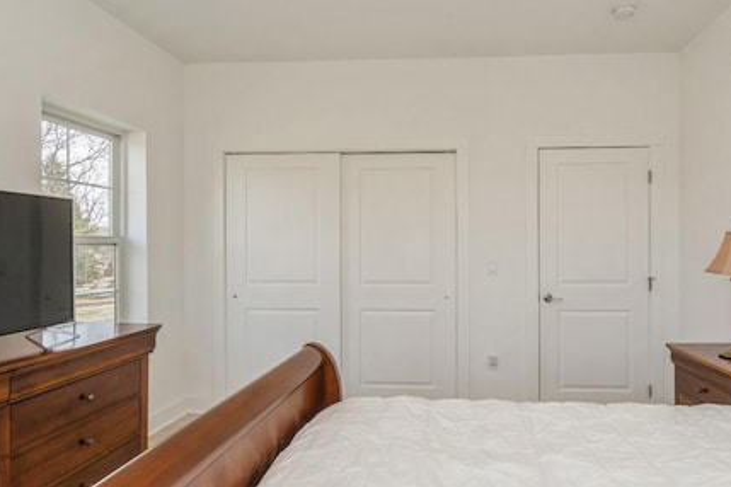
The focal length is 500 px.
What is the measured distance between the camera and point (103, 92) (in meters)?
3.12

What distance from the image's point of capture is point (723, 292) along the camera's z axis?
2665 mm

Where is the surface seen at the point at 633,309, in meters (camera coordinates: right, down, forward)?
(1.91, 0.47, 3.33)

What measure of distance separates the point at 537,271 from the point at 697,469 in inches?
92.0

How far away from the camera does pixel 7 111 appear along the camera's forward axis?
2.52m

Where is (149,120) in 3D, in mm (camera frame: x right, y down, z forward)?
(-1404, -817, 3550)

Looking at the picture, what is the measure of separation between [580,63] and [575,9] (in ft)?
2.33

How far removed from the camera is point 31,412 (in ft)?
6.39

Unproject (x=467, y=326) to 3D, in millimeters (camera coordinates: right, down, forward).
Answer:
(755, 599, 3542)

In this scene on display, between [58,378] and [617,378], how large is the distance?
324 centimetres

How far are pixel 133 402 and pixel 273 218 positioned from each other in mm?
1678

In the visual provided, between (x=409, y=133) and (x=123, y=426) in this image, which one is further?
(x=409, y=133)

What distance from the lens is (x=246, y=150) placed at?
386cm

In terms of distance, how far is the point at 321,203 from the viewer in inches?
148

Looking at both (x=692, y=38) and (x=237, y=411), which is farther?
(x=692, y=38)

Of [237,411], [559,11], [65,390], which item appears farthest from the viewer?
[559,11]

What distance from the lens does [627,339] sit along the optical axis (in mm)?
3331

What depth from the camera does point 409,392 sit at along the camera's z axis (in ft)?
12.0

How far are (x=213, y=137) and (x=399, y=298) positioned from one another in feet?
6.02

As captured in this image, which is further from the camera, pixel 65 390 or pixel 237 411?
pixel 65 390

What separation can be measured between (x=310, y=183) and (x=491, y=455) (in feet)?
9.04

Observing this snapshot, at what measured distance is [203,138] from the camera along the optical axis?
3930mm

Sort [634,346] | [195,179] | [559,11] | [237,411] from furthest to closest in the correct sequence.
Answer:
[195,179], [634,346], [559,11], [237,411]
